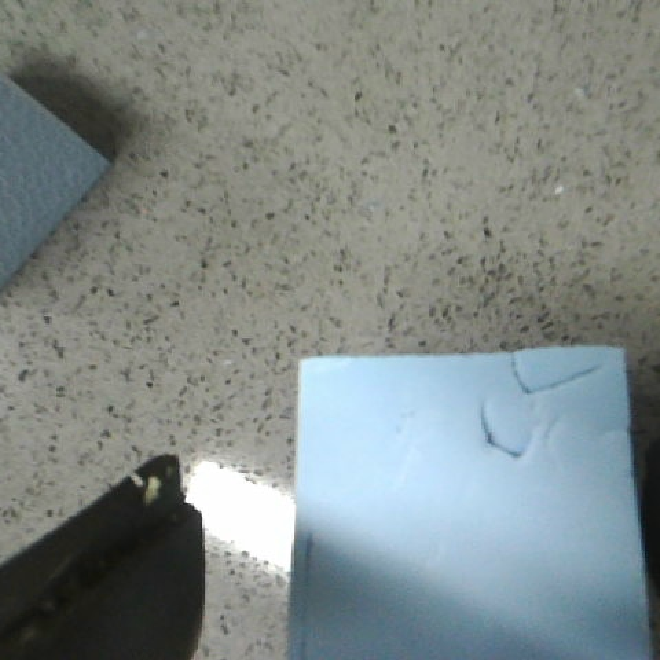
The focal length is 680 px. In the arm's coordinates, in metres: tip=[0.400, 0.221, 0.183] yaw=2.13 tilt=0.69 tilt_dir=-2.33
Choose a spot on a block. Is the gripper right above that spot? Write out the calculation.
Block: at (465, 502)
Where the gripper would land: (420, 499)
Error right in the image ~ 0.008 m
Error up in the image ~ 0.000 m
Image right, in the arm's axes = (cos(yaw), sin(yaw)) = (cos(2.13), sin(2.13)) = (-0.531, 0.848)
Image up, in the arm's axes = (-sin(yaw), cos(yaw)) = (-0.848, -0.531)
Move = error right * image right + error up * image up = 0.008 * (-0.531, 0.848) + 0.000 * (-0.848, -0.531) = (-0.004, 0.007) m
New position = tip + move = (0.400, 0.221) + (-0.004, 0.007) = (0.396, 0.228) m
Distance to move = sqrt((-0.004)**2 + 0.007**2) = 0.008 m
Lined up (within 0.02 m)? 0.008 < 0.02, so yes
